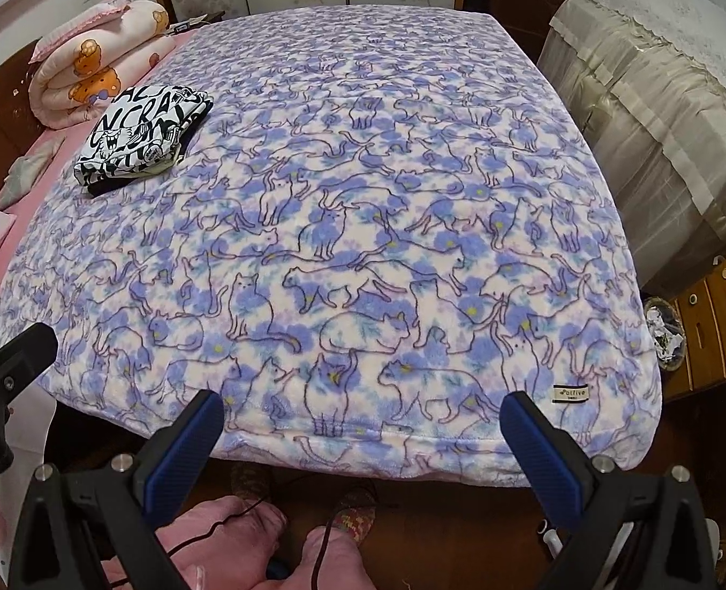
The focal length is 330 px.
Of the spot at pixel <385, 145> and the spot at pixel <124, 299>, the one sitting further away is the spot at pixel <385, 145>.
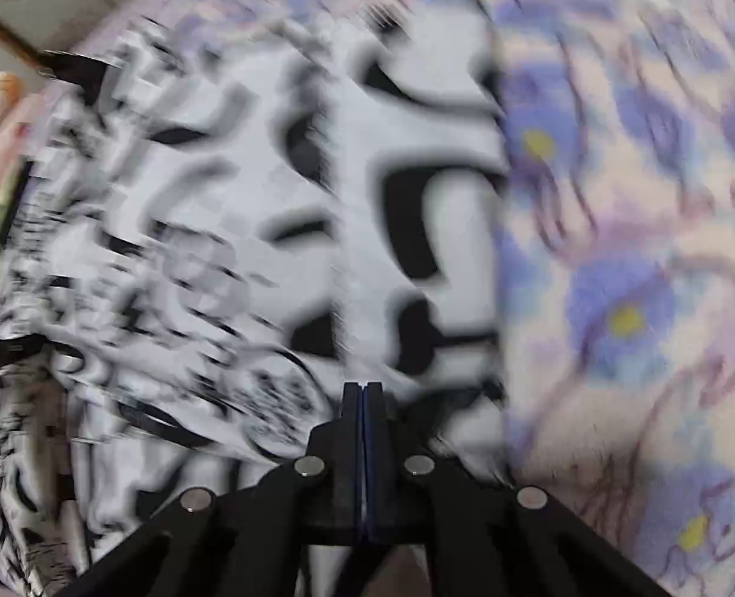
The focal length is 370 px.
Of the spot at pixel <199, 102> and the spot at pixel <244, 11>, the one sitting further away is the spot at pixel <244, 11>.
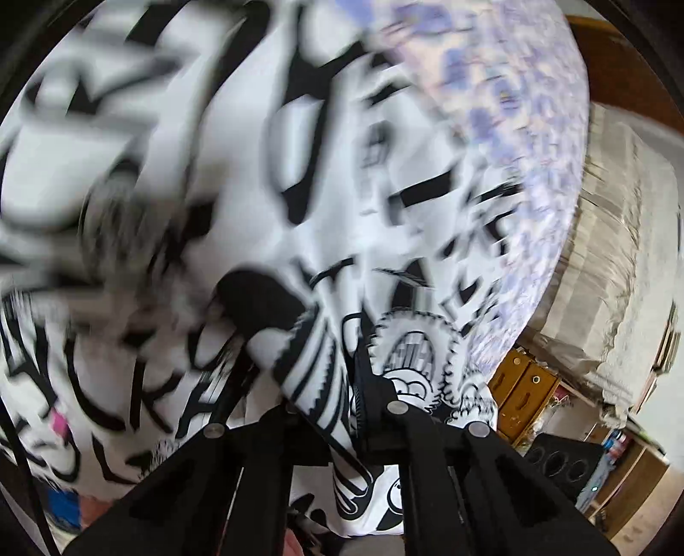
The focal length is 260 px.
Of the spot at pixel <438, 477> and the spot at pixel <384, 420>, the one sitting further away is the spot at pixel <384, 420>.
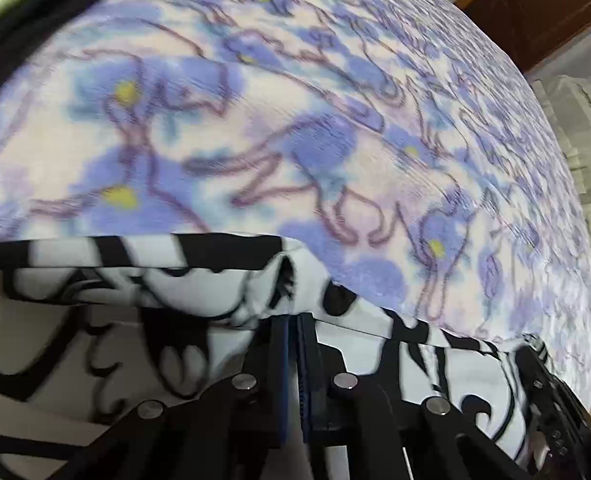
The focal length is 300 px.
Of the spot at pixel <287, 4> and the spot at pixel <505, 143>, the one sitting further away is the spot at pixel <505, 143>.
